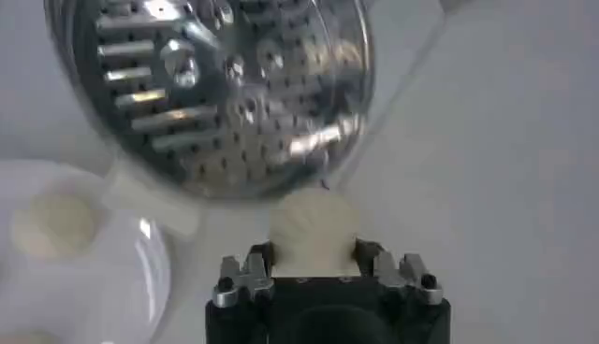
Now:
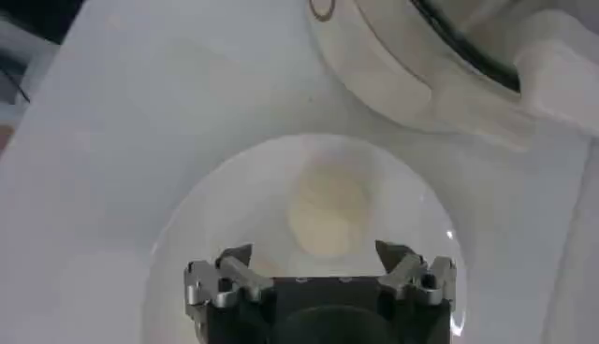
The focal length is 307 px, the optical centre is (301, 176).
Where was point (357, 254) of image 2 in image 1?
[80, 254]
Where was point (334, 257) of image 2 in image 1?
[58, 253]
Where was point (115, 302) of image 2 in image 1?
out of view
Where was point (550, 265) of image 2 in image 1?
hidden
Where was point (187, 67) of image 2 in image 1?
out of view
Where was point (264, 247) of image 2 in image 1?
out of view
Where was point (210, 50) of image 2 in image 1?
out of view
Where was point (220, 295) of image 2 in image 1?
on the gripper
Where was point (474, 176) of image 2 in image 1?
[209, 212]
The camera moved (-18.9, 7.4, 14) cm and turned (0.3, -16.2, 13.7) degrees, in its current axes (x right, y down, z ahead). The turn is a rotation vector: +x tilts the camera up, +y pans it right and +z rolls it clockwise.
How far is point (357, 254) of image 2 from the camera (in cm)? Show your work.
Match in image 1: (80, 254)
Lens distortion: small
Corrected for the turn = (80, 254) rotated by (-0.3, 16.2, -13.7) degrees = (212, 279)
Disparity in x = 212 − 357 = -145 px
Pixels from centre = 212 − 301 = -89 px
Depth = (focal length × move right − pixels from centre × move ahead) / disparity = (307 × (-18.9) − (-89) × 14) / (-145) = (-5802.3 − (-1246)) / (-145) = -4556.3 / (-145) = 31.4 cm
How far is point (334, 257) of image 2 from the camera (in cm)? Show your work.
Match in image 1: (58, 253)
Lens distortion: small
Corrected for the turn = (58, 253) rotated by (-0.3, 16.2, -13.7) degrees = (195, 281)
Disparity in x = 195 − 334 = -139 px
Pixels from centre = 195 − 301 = -106 px
Depth = (focal length × move right − pixels from centre × move ahead) / disparity = (307 × (-18.9) − (-106) × 14) / (-139) = (-5802.3 − (-1484)) / (-139) = -4318.3 / (-139) = 31.1 cm
